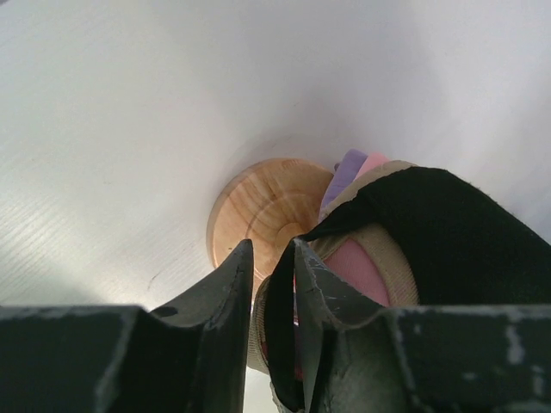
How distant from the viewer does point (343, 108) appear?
1.149ft

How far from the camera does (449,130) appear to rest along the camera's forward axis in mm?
418

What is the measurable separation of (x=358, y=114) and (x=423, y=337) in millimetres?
353

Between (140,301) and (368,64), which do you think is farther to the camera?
(368,64)

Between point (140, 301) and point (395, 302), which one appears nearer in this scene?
point (395, 302)

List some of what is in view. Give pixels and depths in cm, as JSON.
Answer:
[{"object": "black hat", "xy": [430, 232], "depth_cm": 14.7}]

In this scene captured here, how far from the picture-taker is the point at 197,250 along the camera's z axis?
1.046 feet

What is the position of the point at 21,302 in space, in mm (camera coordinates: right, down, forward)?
(-207, 77, 267)

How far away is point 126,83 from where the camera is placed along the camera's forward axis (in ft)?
0.869

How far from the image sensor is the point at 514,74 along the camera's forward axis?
447mm

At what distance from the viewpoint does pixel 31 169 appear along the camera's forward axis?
0.251 m

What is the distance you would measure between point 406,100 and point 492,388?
39.9cm

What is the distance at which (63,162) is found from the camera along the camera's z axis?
0.258 m

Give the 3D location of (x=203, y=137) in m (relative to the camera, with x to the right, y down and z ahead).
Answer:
(-0.066, -0.062, 0.298)

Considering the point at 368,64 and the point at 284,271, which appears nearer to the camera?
the point at 284,271

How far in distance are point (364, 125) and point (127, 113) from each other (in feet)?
0.776

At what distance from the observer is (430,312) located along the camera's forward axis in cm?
3.4

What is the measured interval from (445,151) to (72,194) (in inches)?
16.26
